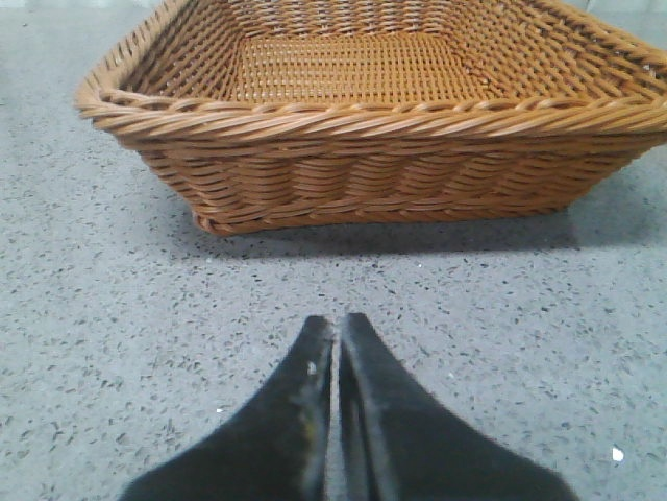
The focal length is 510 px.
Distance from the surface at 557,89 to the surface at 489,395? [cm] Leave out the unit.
18.8

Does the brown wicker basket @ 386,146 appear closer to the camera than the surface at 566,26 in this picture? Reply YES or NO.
YES

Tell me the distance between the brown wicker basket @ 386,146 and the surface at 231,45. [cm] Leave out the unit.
26.7

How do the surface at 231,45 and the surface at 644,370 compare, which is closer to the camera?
surface at 644,370

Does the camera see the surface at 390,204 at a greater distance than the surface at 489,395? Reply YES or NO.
YES

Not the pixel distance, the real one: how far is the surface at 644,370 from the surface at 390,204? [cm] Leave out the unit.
10.9

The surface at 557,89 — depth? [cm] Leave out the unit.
28.0

